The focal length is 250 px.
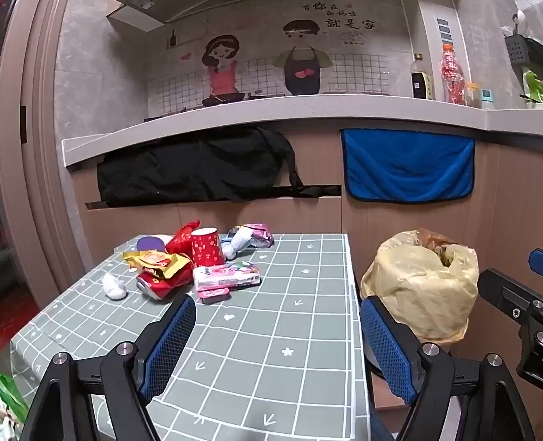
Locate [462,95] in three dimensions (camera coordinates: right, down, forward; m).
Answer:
(0.658, -0.441, 0.589)

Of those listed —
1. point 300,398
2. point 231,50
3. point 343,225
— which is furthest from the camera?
point 231,50

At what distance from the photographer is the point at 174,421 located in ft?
0.585

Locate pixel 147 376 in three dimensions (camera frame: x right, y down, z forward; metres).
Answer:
(-0.041, 0.050, 0.062)

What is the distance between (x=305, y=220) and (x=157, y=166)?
43.0 cm

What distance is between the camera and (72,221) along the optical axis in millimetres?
737

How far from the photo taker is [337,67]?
95.1cm

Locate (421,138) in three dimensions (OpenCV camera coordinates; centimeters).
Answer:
(35.0, -19.7, 48.7)

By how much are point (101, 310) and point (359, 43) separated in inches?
52.19

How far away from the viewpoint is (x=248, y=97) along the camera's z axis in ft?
3.525

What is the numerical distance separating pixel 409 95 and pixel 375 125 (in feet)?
2.232

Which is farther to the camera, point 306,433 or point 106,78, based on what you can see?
point 106,78

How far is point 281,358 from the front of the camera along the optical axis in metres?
0.267

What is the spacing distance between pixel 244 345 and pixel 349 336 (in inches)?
5.46

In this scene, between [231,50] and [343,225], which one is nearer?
[343,225]

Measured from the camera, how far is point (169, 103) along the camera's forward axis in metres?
1.146

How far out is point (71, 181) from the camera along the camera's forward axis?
2.369 ft

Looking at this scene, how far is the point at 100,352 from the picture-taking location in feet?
0.853

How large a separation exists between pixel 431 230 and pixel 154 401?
679 millimetres

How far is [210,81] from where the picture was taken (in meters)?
1.076

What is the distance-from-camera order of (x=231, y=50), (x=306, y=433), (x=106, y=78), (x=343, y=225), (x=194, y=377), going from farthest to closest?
(x=231, y=50) > (x=106, y=78) > (x=343, y=225) > (x=194, y=377) > (x=306, y=433)

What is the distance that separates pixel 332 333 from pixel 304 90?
1037 mm

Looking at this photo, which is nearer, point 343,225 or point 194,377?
point 194,377
